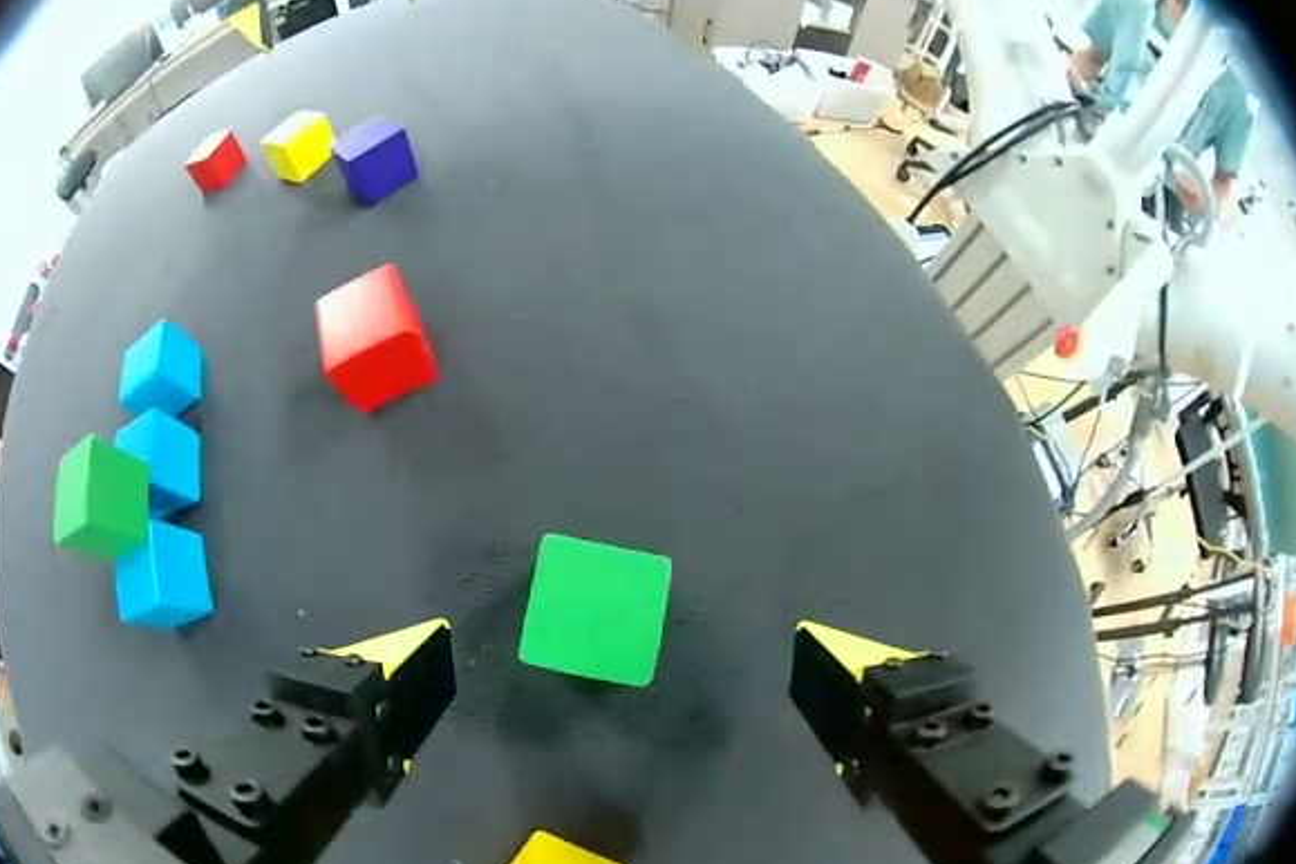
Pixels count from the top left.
What gripper opening do I need for the green cube at column 596, row 594 in mm? Roughly is fine.
Answer:
30mm
distance camera the red cube at column 379, row 357
In mm, please. Roughly is fine.
Answer:
123mm
